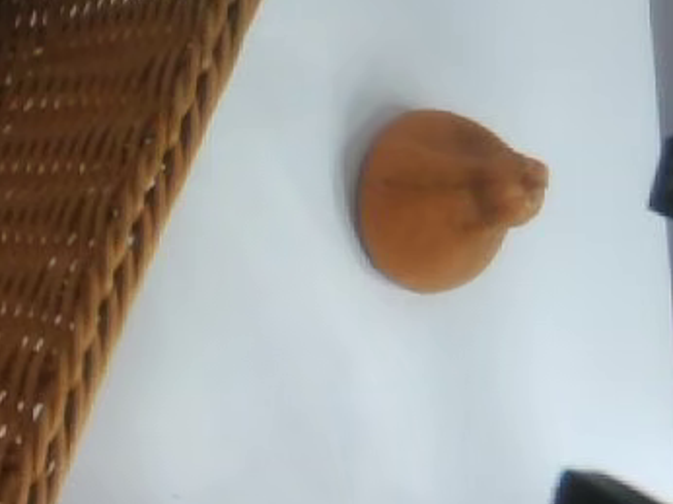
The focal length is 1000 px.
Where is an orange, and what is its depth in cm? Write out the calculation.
Location: (440, 199)
Opposite edges: (390, 278), (484, 126)
Apparent size = sqrt((484 - 390)**2 + (278 - 126)**2) = 179 px
Physical size ~ 8.0 cm
Distance from the camera = focal length * physical size / apparent size = 1000 * 8.0 / 179 = 44.7 cm
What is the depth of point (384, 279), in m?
0.484
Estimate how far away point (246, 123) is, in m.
0.422
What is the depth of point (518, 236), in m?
0.562
